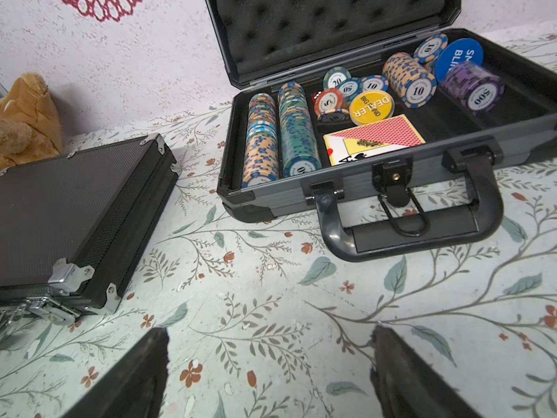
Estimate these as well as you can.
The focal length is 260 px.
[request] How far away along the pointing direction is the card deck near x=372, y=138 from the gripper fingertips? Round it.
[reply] 0.21 m forward.
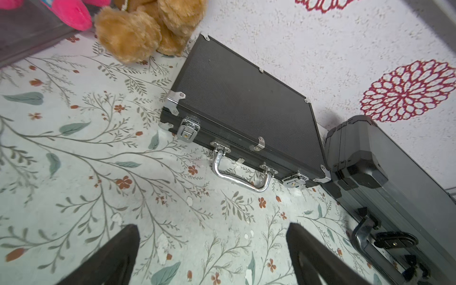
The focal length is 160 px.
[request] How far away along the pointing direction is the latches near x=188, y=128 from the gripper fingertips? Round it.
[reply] 0.14 m forward.
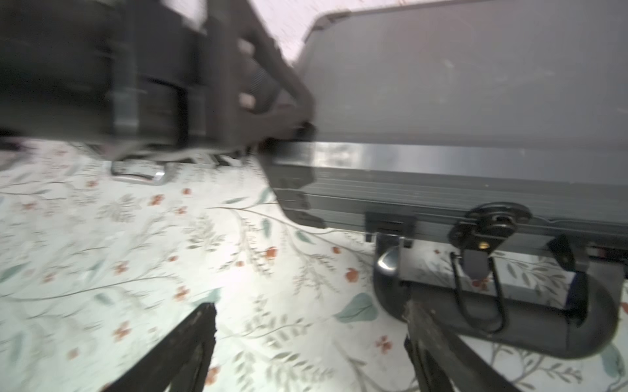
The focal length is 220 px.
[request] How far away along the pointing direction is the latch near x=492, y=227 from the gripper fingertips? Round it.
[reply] 0.05 m forward.
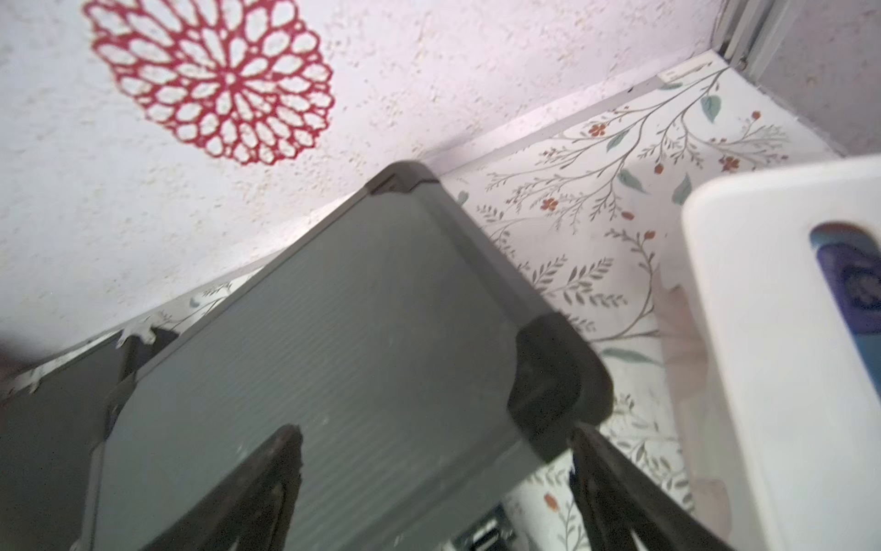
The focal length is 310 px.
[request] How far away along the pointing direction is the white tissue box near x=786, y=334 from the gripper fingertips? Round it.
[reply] 0.05 m forward.
